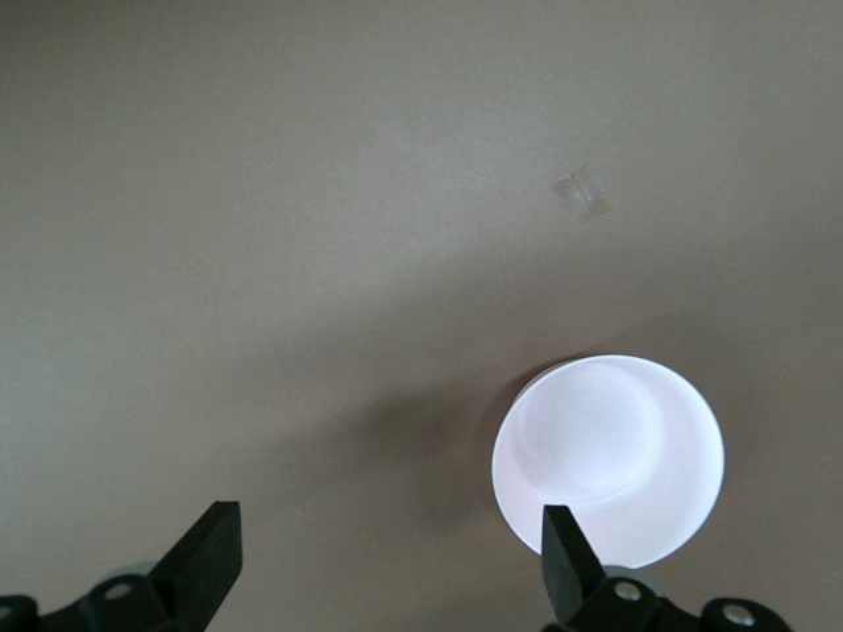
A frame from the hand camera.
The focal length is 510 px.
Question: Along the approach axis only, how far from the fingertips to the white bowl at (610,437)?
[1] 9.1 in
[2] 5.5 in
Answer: 2

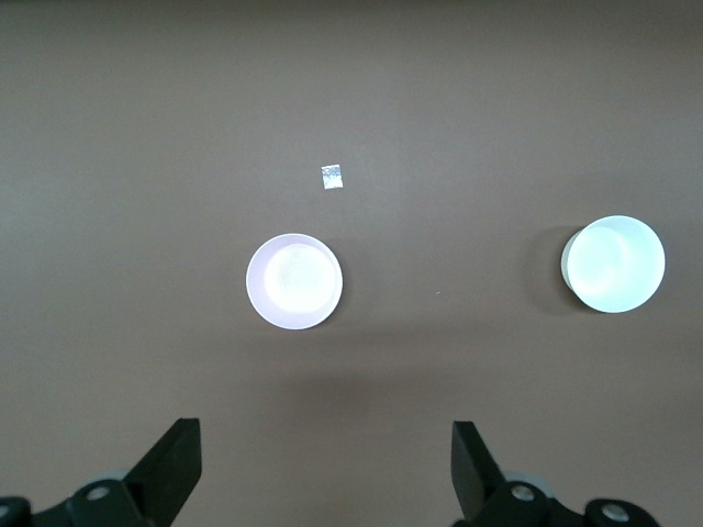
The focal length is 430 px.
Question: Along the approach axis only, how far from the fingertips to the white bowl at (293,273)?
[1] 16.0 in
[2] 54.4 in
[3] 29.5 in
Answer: 1

